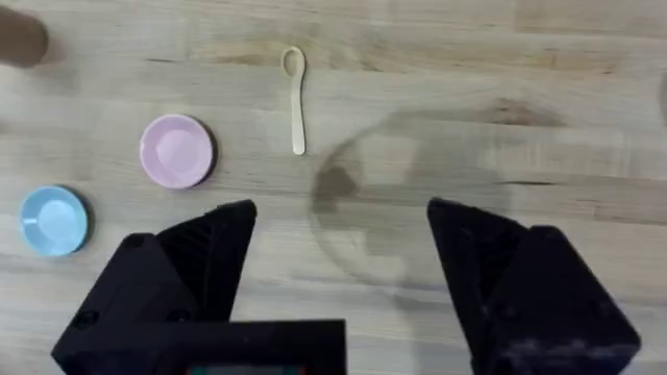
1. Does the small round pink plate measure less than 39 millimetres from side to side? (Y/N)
N
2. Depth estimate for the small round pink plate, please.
The depth is 407 millimetres.
